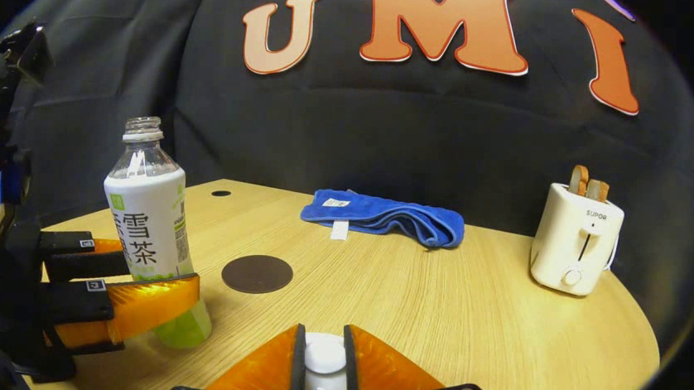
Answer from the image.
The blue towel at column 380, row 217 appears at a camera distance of 49 cm.
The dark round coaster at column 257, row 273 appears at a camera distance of 32 cm.
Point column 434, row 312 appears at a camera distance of 26 cm.
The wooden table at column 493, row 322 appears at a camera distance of 24 cm.
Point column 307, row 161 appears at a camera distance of 64 cm.
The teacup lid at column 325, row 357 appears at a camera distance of 11 cm.
